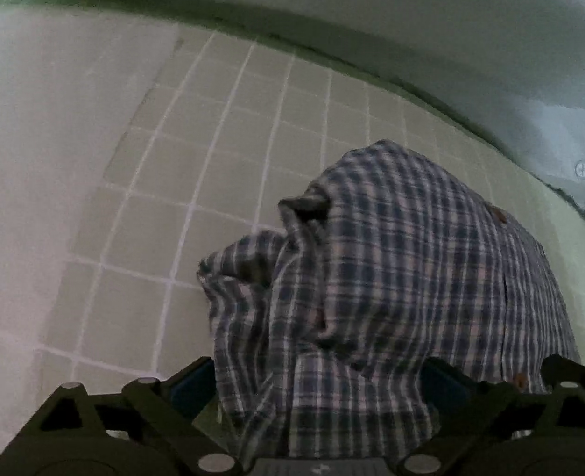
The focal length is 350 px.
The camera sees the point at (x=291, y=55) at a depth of 281 millimeters.
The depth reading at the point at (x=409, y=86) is 331 millimeters.
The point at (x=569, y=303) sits 303 millimeters from the camera.
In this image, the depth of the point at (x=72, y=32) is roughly 209 millimeters.
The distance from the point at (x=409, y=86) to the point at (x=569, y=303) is 302 millimeters.
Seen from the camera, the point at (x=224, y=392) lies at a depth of 118 millimeters.
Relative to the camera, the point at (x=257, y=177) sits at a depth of 199 millimeters.
